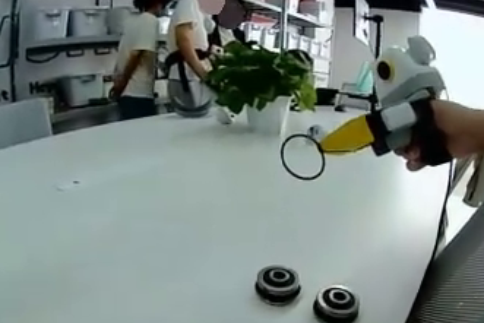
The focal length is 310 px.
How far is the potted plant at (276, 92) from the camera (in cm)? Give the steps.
True size ≈ 34.9 cm
Endpoints: (206, 81), (315, 98)
Size in the image = √((315 − 206)² + (98 − 81)²) = 110 px
Depth = focal length × true size / size in the image = 310 × 34.9 / 110 = 98.4 cm
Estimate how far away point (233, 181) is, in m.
0.579
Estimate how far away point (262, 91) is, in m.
0.908
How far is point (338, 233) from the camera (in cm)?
41.7
